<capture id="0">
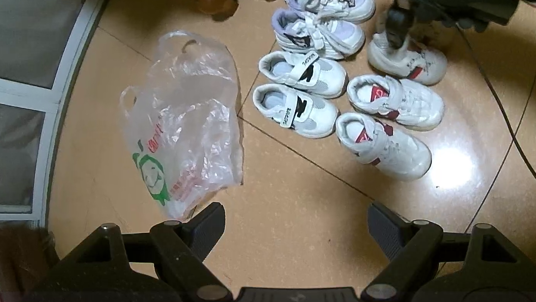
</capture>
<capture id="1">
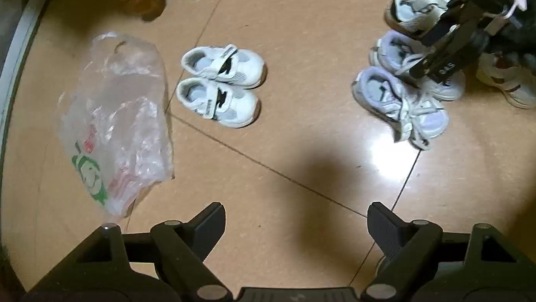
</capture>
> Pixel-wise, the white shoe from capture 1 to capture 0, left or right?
Right
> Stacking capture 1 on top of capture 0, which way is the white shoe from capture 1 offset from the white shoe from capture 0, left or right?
Left
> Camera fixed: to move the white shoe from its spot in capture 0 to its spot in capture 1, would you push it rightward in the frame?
No
